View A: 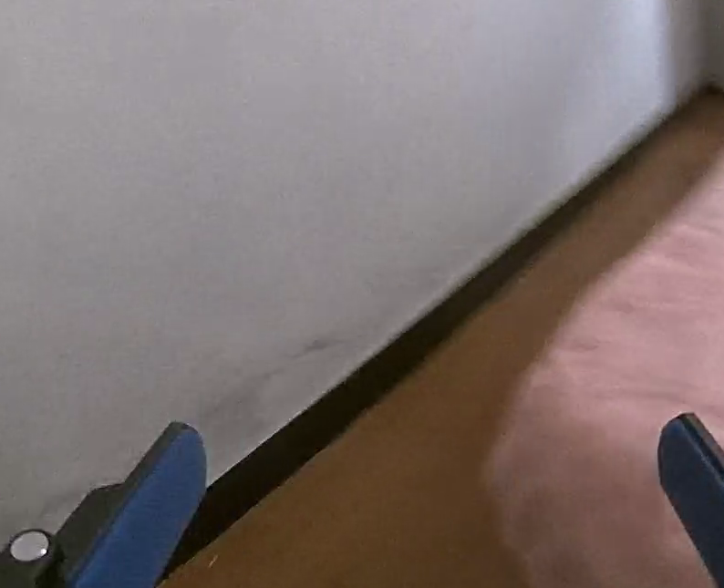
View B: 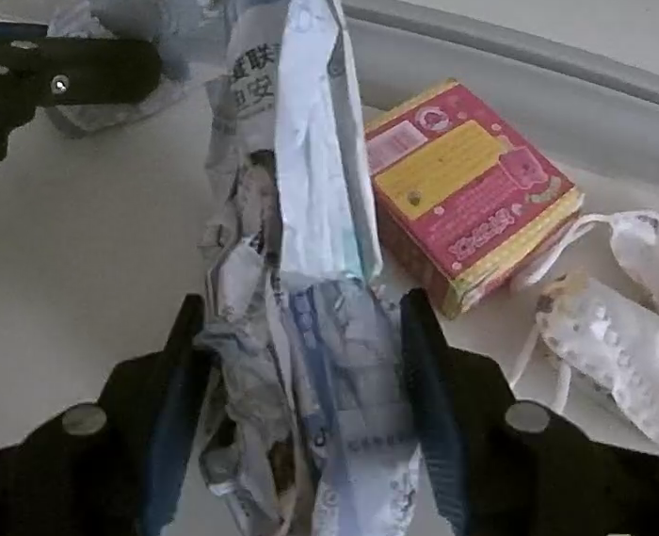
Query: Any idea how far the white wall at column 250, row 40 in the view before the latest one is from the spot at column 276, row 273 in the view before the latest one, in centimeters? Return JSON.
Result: {"answer_cm": 37.3}
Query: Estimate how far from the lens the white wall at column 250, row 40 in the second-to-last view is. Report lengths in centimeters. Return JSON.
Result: {"answer_cm": 75.9}
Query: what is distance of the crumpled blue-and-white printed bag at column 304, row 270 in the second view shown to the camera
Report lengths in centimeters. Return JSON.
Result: {"answer_cm": 11.2}
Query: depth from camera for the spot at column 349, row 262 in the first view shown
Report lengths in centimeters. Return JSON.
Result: {"answer_cm": 101.2}
